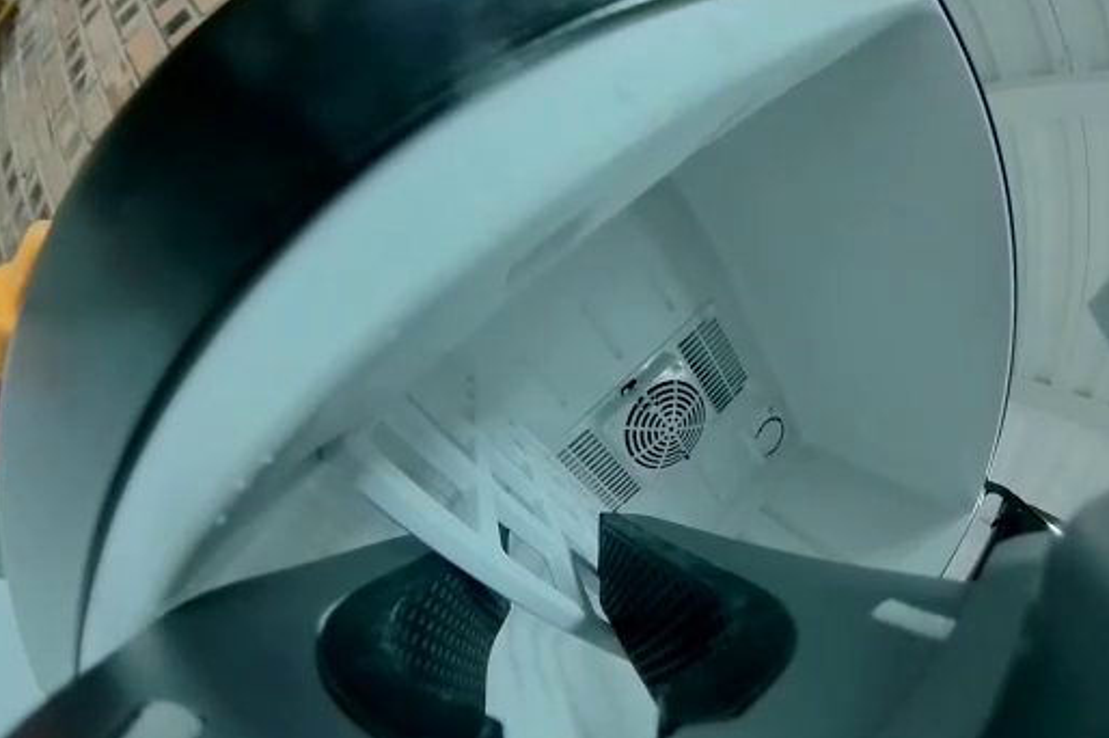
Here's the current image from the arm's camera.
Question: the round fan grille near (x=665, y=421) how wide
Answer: 8.1 cm

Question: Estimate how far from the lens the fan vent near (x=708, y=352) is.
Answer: 26.8 cm

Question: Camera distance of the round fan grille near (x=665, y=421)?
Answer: 26.7 cm

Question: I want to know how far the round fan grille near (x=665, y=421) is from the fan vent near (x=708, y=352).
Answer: 7.2 cm

